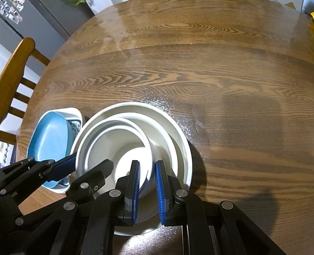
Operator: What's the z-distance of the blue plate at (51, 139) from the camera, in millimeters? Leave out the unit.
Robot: 226
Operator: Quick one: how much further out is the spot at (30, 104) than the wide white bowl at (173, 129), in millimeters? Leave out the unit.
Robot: 187
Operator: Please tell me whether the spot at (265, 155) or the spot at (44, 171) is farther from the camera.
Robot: spot at (265, 155)
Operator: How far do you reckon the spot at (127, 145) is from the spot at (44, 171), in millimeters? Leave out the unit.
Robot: 95
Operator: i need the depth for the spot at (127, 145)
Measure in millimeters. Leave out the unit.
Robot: 166
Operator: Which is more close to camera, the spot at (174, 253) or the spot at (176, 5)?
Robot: spot at (174, 253)
